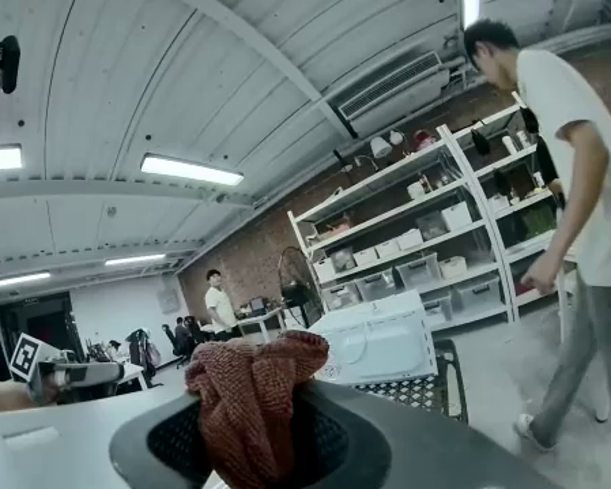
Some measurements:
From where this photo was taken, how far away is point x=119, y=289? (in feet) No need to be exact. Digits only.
12
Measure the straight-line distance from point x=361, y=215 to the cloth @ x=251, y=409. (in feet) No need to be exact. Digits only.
9
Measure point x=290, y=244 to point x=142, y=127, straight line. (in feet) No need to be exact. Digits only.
8
